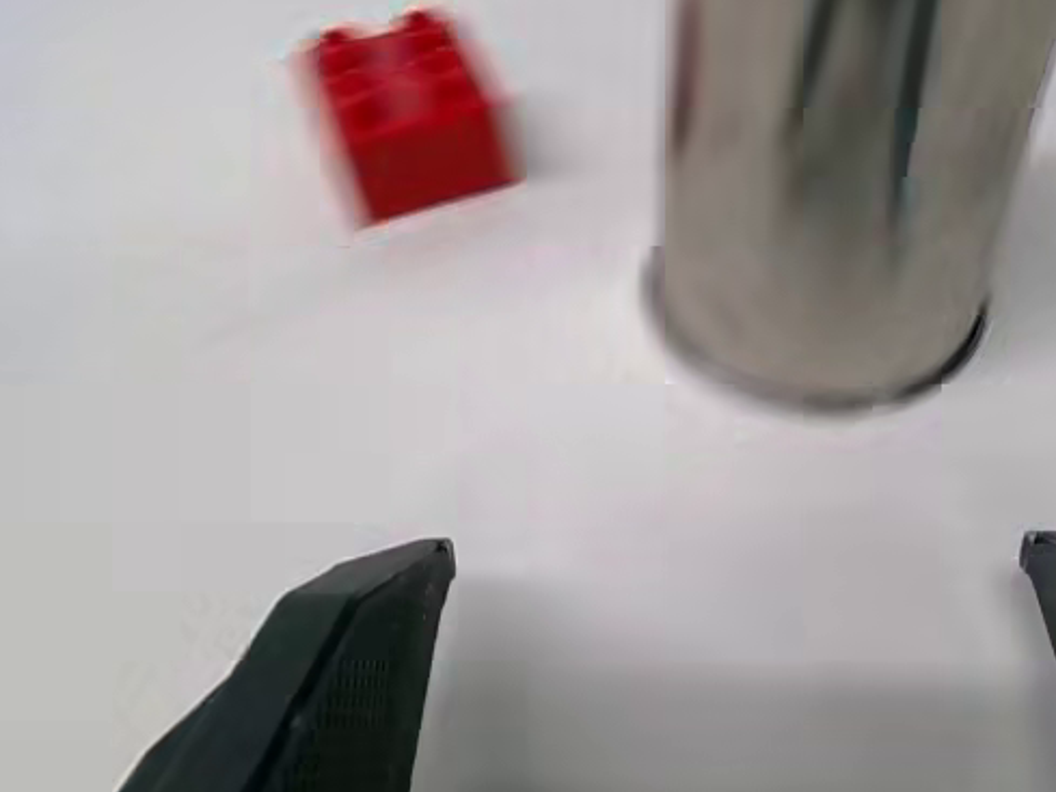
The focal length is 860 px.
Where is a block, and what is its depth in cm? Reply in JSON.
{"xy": [413, 113], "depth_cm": 15.0}
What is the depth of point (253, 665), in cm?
6.8
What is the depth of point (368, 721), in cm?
7.4
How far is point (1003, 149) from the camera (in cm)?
10.6
